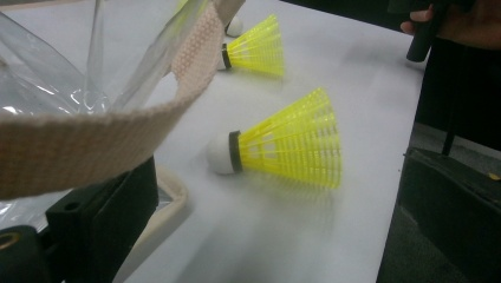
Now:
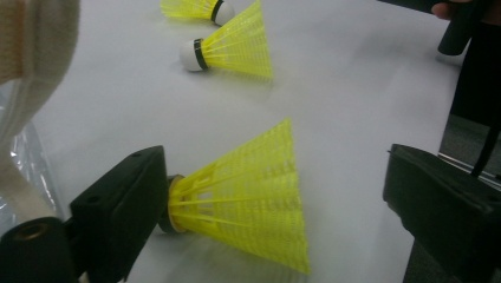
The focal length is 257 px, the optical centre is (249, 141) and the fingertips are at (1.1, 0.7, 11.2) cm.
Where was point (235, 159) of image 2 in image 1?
[285, 113]
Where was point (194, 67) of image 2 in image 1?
[220, 66]
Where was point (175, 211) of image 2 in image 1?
[243, 153]
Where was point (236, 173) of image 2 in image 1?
[291, 119]
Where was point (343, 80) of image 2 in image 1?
[337, 78]
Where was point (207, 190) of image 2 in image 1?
[269, 133]
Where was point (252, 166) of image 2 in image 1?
[303, 114]
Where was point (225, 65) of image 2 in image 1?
[245, 64]
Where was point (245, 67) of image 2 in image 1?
[262, 66]
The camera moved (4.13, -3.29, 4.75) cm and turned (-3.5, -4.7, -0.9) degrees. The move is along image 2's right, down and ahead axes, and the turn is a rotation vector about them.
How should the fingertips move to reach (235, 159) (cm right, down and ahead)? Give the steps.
In image 1: (285, 113)
Lens distortion: small
Corrected for the turn = (285, 113) rotated by (3.5, 4.7, 0.9) degrees = (308, 97)
Parallax in x = 308 - 235 = 73 px
Pixels from centre = 308 - 249 = 59 px
Depth = (focal length × move right - pixels from centre × move ahead) / parallax = (257 × 4.13 - 59 × 4.75) / 73 = (1061.41 - 280.25) / 73 = 781.16 / 73 = 10.7 cm
Right of the camera = (x - centre x) × depth / focal length = (235 - 249) × 10.7 / 257 = -0.6 cm
Down from the camera = (y - centre y) × depth / focal length = (159 - 141) × 10.7 / 257 = 0.7 cm
From the fingertips = (right, down, depth) - fingertips = (-0.6, 0.7, 10.7) - (1.1, 0.7, 11.2) = (-1.7, 0.0, -0.5) cm
Would the fingertips close on that exact spot? yes
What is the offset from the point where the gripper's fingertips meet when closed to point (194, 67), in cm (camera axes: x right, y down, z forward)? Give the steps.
In image 1: (220, 66)
Lens distortion: small
Corrected for the turn = (220, 66) rotated by (3.5, 4.7, 0.9) degrees = (242, 49)
Parallax in x = 242 - 194 = 48 px
Pixels from centre = 242 - 249 = -7 px
Depth = (focal length × move right - pixels from centre × move ahead) / parallax = (257 × 4.13 - (-7) × 4.75) / 48 = (1061.41 - (-33.25)) / 48 = 1094.66 / 48 = 22.8 cm
Right of the camera = (x - centre x) × depth / focal length = (194 - 249) × 22.8 / 257 = -4.9 cm
Down from the camera = (y - centre y) × depth / focal length = (67 - 141) × 22.8 / 257 = -6.6 cm
From the fingertips = (right, down, depth) - fingertips = (-4.9, -6.6, 22.8) - (1.1, 0.7, 11.2) = (-6.0, -7.3, 11.6) cm
Would the fingertips close on that exact spot? no
